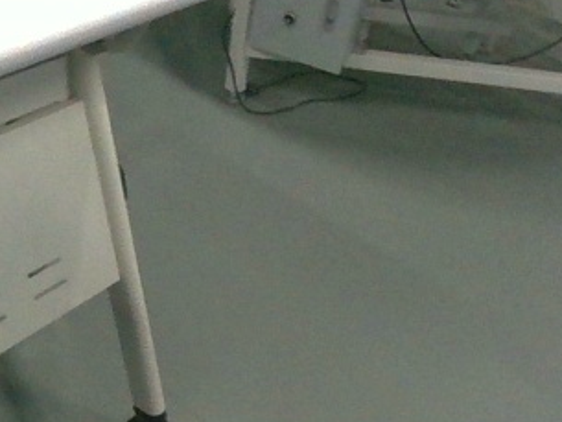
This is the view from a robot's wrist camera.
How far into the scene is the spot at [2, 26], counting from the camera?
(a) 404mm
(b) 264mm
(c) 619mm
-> c
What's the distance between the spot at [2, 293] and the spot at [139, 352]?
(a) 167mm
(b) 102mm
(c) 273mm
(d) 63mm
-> c
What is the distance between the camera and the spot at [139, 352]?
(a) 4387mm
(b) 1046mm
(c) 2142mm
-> b
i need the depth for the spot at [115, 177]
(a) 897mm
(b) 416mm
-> a
